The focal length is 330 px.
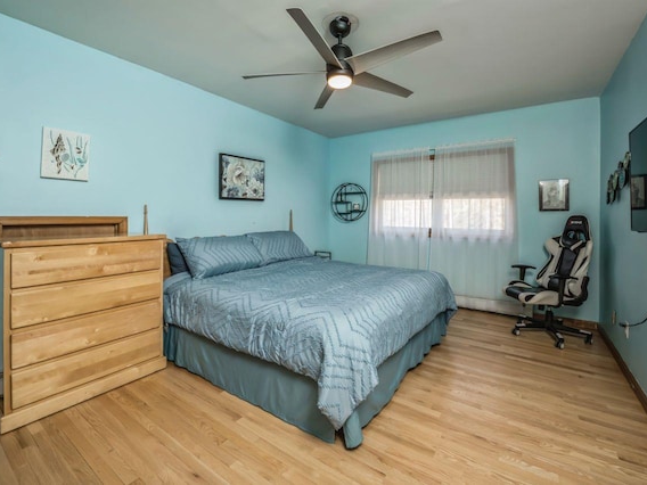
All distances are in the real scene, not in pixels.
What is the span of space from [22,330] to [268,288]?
4.52ft

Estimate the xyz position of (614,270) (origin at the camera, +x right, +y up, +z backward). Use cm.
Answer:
(256, -24, -287)

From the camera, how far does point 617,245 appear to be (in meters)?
2.78

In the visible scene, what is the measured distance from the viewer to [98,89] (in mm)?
2529

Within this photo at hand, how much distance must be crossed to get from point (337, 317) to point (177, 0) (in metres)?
2.10

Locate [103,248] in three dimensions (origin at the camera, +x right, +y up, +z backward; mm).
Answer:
(-1422, -40, -2097)

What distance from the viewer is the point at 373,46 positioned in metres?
2.42

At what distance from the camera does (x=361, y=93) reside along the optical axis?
337cm

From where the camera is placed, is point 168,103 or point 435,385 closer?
point 435,385

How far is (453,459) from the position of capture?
1.58 m

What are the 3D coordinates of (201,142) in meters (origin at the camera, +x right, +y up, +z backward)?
(-1.26, 1.02, -3.34)

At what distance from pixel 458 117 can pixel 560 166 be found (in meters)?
1.29

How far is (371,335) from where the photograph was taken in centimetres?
177

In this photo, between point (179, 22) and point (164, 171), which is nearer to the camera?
point (179, 22)

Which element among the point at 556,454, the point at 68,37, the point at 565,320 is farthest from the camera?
the point at 565,320

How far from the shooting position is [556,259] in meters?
3.40

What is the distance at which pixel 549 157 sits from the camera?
3.66 meters

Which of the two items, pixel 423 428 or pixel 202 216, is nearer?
pixel 423 428

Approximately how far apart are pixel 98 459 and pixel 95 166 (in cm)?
203

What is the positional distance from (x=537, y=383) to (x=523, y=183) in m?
2.40

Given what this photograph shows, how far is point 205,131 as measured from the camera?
3371mm

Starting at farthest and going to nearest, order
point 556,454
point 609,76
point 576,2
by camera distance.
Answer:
point 609,76 > point 576,2 > point 556,454

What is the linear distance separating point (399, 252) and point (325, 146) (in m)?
2.05
